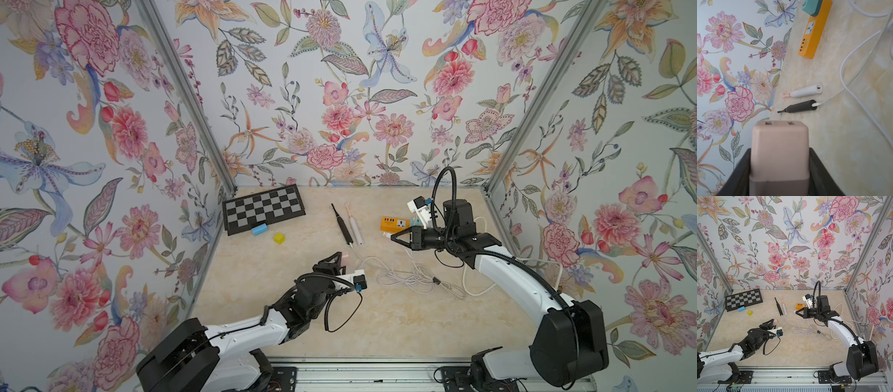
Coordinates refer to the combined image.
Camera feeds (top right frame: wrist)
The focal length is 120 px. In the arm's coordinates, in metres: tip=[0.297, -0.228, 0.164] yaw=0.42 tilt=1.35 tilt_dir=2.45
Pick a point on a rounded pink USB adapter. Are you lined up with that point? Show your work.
Rounded pink USB adapter: pixel (778, 149)
Where the gripper would land if lowered vertically: (888, 161)
Offset right in the image ~ 0.020 m (measured in the arm's xy plane; from this camera angle, the point appears left of the landing spot)
Offset up in the image ~ 0.001 m
Image right, in the arm's axes = (cos(yaw), sin(yaw)) = (cos(0.42), sin(0.42)) = (0.913, 0.408)
Image up, in the arm's axes = (-sin(yaw), cos(yaw)) = (-0.408, 0.913)
Move = offset right * image right + offset up * image up = 0.020 * (0.913, 0.408) + 0.001 * (-0.408, 0.913) = (0.018, 0.009) m
Target = tip + move = (0.297, -0.228) + (0.018, 0.009) = (0.315, -0.219) m
Length of the move = sqrt(0.018**2 + 0.009**2) = 0.02012 m
Lined up (within 0.02 m)? 0.02012 >= 0.02, so no
